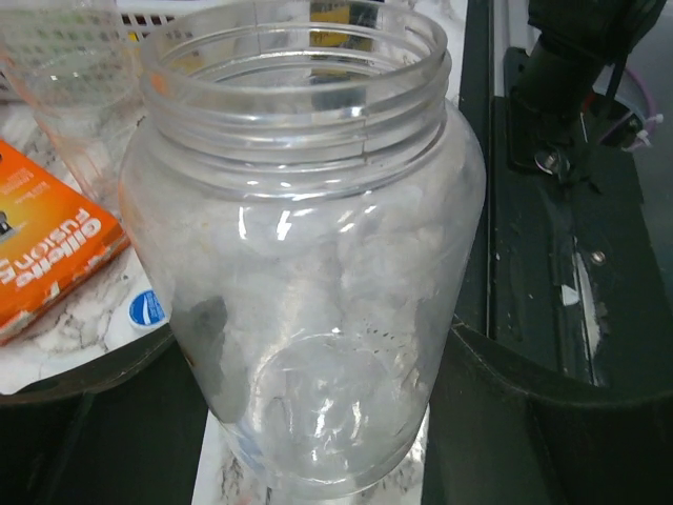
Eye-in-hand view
The depth of the surface at column 37, row 148 is 336 mm.
From the viewpoint of this photo, the surface at column 507, row 370 is 84 mm away.
Looking at the surface at column 412, row 463 and the surface at column 97, row 487, the one further back is the surface at column 412, row 463.
Comparing the surface at column 352, row 407 and the surface at column 66, row 106, the more distant object is the surface at column 66, row 106.
From the lens, the surface at column 131, row 447 is about 82 mm away.
